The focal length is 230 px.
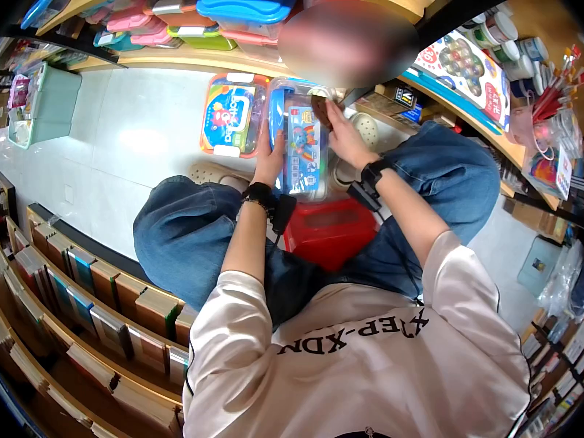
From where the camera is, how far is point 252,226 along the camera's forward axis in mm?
346

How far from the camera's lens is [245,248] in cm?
32.4

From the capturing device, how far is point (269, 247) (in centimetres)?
40.1

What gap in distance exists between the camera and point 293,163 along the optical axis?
0.443m

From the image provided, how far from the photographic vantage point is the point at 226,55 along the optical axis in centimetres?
51.7

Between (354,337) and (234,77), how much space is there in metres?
0.647

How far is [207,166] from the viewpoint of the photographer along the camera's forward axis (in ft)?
2.182

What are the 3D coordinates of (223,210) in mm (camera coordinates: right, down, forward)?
(-125, -15, 398)

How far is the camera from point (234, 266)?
12.17 inches

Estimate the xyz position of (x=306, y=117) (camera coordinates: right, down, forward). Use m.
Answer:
(0.030, -0.206, 0.424)

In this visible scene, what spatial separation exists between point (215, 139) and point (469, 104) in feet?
2.049

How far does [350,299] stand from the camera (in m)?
0.350

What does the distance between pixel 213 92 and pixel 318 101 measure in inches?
12.41

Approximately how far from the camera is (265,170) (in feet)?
1.305

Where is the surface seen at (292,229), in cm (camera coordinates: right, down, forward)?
(0.1, 2.8, 60.2)

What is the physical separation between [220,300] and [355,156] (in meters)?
0.322
